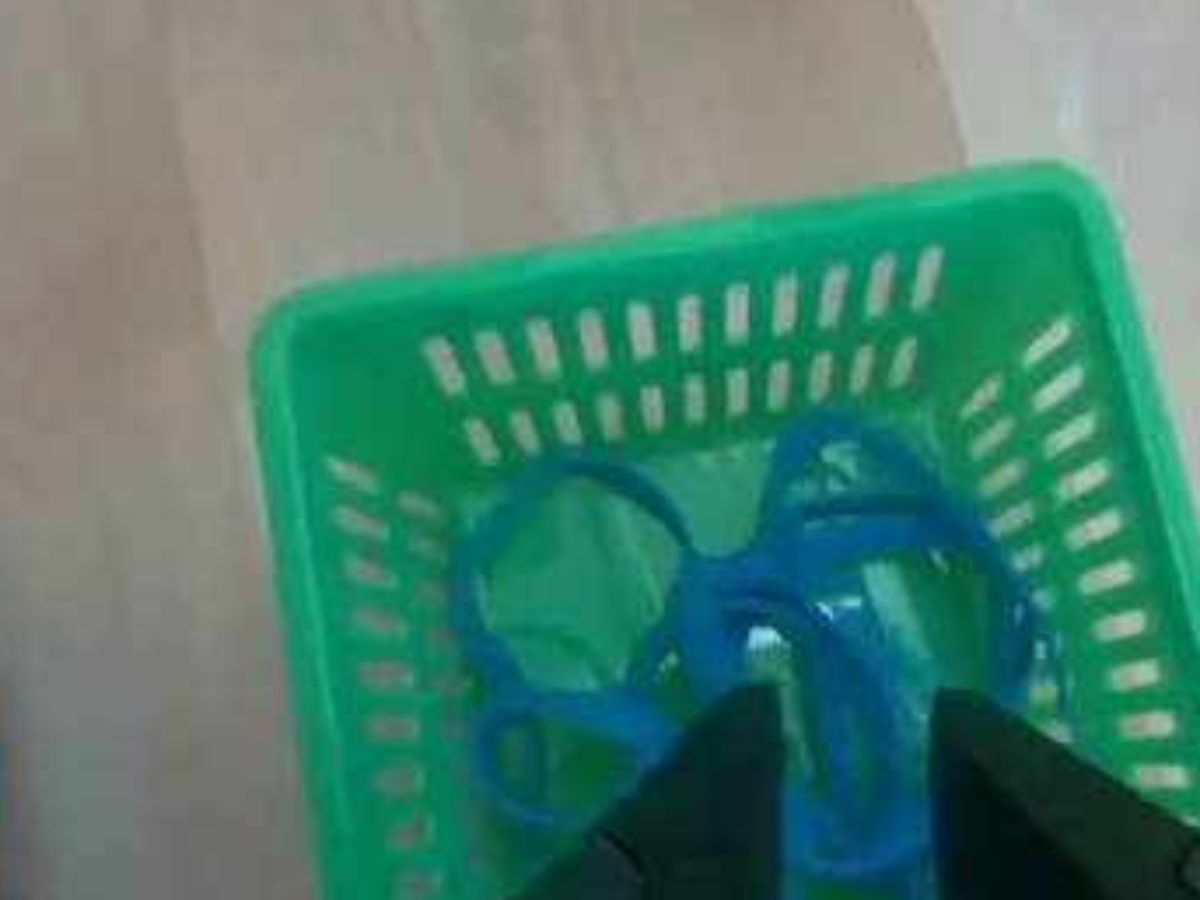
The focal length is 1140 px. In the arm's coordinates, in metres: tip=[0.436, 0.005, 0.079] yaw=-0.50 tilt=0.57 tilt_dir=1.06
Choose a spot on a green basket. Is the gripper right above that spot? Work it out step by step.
Green basket: at (358, 586)
Going straight down, the gripper lands at: (818, 747)
Offset right in the picture: about -0.063 m
Offset up in the picture: about 0.019 m
Picture right, in the arm's axes = (cos(yaw), sin(yaw)) = (cos(-0.50), sin(-0.50)) = (0.878, -0.479)
Picture up, in the arm's axes = (-sin(yaw), cos(yaw)) = (0.479, 0.878)
Move = offset right * picture right + offset up * picture up = -0.063 * (0.878, -0.479) + 0.019 * (0.479, 0.878) = (-0.046, 0.047) m
Target = tip + move = (0.436, 0.005) + (-0.046, 0.047) = (0.390, 0.052) m
Distance to move = sqrt((-0.046)^2 + 0.047^2) = 0.066 m
Lined up (within 0.02 m)? 0.066 >= 0.02, so no
